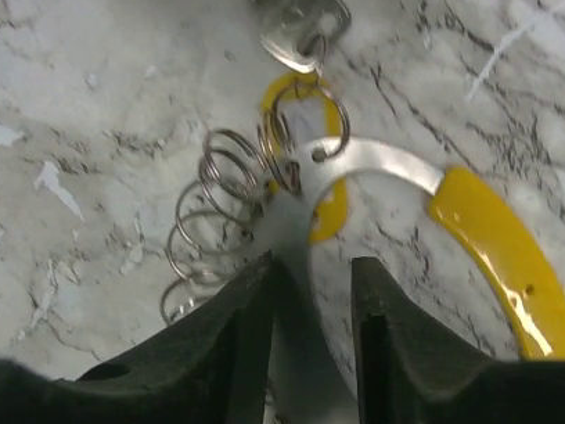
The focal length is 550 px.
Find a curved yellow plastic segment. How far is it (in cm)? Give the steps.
Pixel: (521, 277)
Endpoints: (489, 281), (539, 249)
Span in pixels = √((539 - 489)² + (281 - 249)²) = 59 px
Actual span ≈ 1.7 cm
Depth = focal length × actual span / span in pixels = 550 × 1.7 / 59 = 15.8 cm
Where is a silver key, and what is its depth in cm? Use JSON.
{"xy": [302, 9], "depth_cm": 15.4}
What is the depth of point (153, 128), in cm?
15.9
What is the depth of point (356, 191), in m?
0.16
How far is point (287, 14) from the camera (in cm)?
15.4
